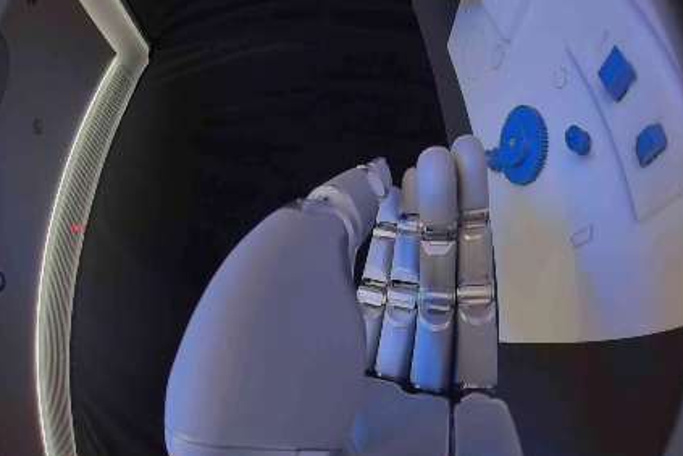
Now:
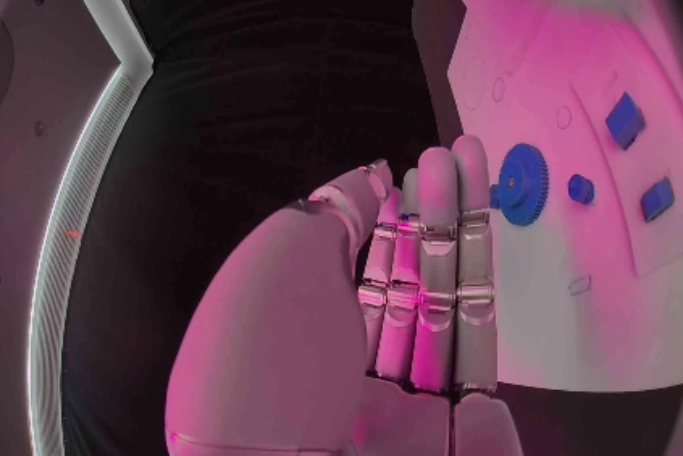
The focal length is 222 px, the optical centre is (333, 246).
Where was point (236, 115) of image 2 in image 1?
[236, 97]
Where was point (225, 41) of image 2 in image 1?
[222, 25]
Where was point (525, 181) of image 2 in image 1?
[525, 141]
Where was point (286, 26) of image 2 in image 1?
[284, 6]
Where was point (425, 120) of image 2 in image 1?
[427, 90]
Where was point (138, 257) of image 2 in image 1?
[143, 246]
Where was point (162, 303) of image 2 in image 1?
[169, 289]
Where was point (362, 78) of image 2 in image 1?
[362, 54]
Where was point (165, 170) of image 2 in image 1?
[167, 157]
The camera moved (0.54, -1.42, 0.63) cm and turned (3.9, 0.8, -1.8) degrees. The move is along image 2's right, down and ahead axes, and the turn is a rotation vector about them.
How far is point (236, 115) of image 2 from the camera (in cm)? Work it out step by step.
In image 1: (236, 97)
Lens distortion: too large to triangulate
Depth ~ 77.5 cm
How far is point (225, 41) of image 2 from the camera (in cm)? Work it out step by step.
In image 1: (222, 25)
Lens distortion: too large to triangulate
Depth ~ 80.1 cm
